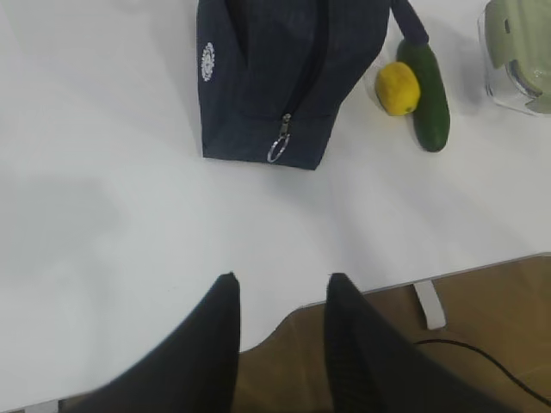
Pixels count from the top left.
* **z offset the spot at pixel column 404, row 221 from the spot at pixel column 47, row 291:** 124 mm.
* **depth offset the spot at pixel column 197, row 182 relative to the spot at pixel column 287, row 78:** 84 mm.
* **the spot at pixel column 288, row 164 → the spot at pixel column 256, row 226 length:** 73 mm.
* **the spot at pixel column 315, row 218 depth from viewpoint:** 437 mm.
